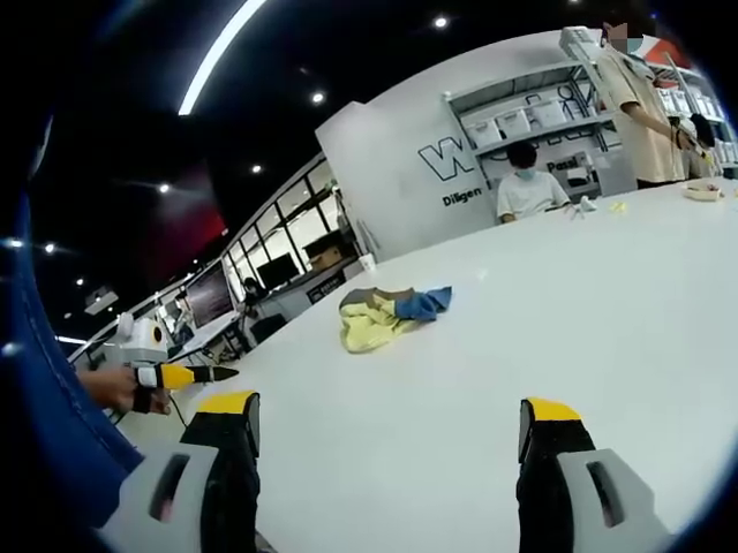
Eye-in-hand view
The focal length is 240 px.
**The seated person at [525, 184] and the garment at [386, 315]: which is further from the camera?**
The seated person

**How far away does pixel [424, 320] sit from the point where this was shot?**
0.45 metres

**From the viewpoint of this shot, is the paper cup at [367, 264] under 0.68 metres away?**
Nope

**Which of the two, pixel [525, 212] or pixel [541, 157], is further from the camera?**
Pixel [541, 157]

